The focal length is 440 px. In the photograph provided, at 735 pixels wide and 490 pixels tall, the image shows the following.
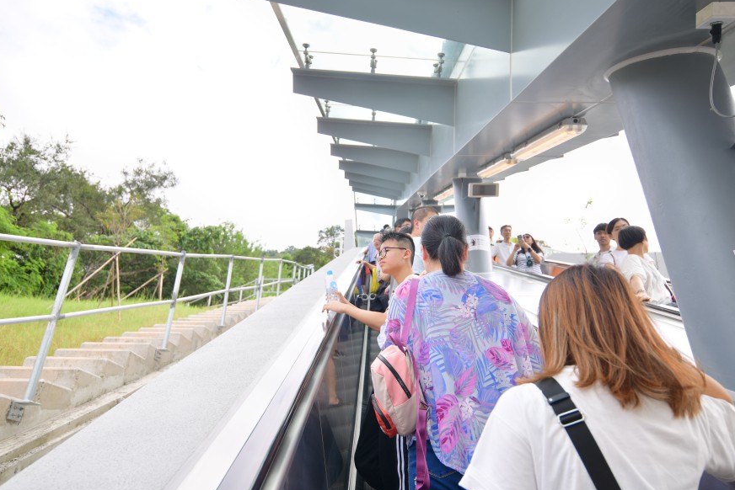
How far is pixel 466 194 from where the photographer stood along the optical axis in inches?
359

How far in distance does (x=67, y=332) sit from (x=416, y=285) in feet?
17.2

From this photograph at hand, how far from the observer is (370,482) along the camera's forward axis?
6.99 ft

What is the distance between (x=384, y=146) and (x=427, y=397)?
26.1ft

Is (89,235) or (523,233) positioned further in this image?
(89,235)

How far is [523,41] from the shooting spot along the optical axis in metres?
4.07

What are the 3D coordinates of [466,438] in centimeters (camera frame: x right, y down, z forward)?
(36, 71, 158)

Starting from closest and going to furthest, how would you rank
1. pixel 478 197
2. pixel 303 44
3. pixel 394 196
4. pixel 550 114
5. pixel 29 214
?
pixel 550 114 → pixel 303 44 → pixel 478 197 → pixel 394 196 → pixel 29 214

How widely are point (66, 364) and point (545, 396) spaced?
462cm

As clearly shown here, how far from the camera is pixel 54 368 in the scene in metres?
3.69

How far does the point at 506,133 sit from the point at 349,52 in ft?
8.39

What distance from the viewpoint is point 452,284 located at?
1834 mm

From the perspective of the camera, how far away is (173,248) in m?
25.4

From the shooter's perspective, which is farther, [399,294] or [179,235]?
[179,235]

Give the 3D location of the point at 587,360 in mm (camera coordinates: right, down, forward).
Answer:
(520, 274, 1012)

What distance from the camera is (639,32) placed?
2.79 m

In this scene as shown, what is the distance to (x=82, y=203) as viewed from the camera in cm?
2924

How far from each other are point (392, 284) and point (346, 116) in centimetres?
560

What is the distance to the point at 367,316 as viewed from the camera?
2563mm

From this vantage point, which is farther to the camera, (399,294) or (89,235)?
(89,235)

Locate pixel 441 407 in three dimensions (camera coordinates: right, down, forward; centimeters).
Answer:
(28, 62, 165)

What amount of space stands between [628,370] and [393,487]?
1473 millimetres

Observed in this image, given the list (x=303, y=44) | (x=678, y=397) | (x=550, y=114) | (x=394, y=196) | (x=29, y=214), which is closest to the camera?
(x=678, y=397)
